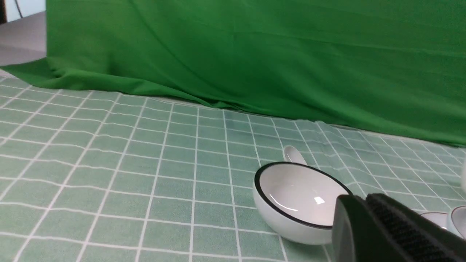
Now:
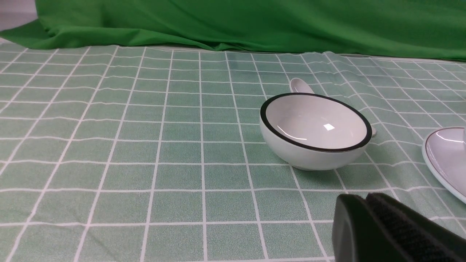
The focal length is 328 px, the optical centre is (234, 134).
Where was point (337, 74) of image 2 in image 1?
[328, 145]
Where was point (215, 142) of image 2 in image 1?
[206, 203]
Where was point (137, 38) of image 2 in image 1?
[140, 88]
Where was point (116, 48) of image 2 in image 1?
[119, 95]
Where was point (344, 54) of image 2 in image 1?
[334, 125]
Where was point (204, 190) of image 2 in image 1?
[192, 254]
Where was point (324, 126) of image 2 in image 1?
[315, 198]
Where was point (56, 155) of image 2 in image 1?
[46, 200]
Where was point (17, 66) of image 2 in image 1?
[19, 102]
